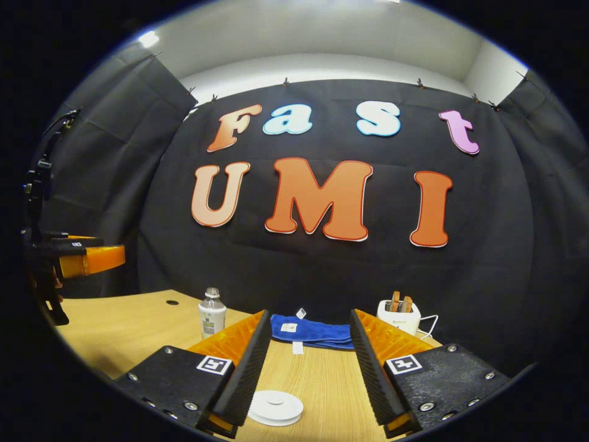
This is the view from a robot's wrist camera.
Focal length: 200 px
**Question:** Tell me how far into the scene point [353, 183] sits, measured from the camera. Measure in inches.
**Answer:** Approximately 25.4 in.

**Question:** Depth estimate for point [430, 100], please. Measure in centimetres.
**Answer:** Approximately 62.5 cm.

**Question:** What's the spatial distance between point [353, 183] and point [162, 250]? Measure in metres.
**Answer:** Approximately 0.950 m.

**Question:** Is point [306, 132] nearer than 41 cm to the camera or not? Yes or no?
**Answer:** No.

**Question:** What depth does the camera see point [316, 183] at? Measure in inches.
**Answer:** Approximately 26.9 in.

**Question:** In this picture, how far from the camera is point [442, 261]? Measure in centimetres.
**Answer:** Approximately 51.3 cm.

